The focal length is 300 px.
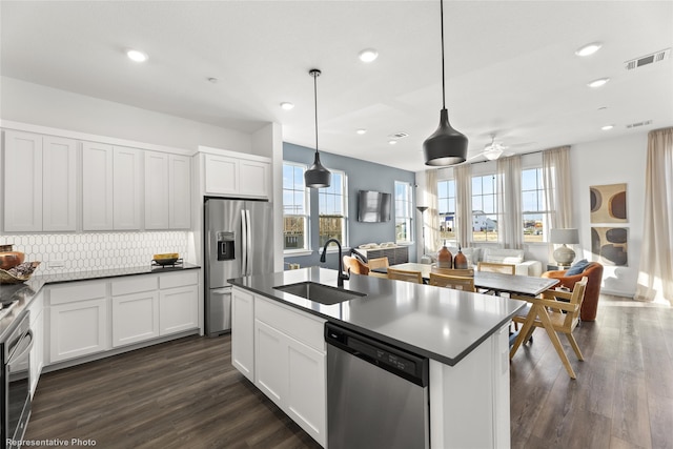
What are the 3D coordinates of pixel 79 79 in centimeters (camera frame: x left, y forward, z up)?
(264, 303, 149)

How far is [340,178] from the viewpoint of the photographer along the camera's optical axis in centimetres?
677

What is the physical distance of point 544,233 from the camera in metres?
6.42

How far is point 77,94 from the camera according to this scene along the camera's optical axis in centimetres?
337

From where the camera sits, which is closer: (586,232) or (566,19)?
(566,19)

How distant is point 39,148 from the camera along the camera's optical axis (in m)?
2.91

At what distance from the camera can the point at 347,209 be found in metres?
6.80

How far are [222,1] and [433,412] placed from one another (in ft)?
8.81

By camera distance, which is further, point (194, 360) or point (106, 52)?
point (194, 360)

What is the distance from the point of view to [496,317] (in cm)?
152

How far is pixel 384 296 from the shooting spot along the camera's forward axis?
201 cm

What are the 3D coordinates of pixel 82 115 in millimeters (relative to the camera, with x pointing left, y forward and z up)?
(2927, 3406, 1261)

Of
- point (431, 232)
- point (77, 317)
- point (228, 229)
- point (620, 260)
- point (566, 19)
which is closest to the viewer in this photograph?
point (566, 19)

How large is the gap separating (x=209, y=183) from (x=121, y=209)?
1001 mm

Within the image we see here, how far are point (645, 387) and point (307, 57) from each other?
3993 mm

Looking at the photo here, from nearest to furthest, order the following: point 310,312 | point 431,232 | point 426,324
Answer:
point 426,324, point 310,312, point 431,232

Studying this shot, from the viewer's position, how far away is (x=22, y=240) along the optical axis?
3031 millimetres

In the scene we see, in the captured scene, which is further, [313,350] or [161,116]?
[161,116]

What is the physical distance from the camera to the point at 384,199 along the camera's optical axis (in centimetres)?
761

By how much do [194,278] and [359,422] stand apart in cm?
290

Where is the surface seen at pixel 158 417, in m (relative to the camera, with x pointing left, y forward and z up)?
(1.28, 2.12, -1.39)

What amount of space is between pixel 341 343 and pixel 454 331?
56cm

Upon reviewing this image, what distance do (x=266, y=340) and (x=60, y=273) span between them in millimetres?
2619
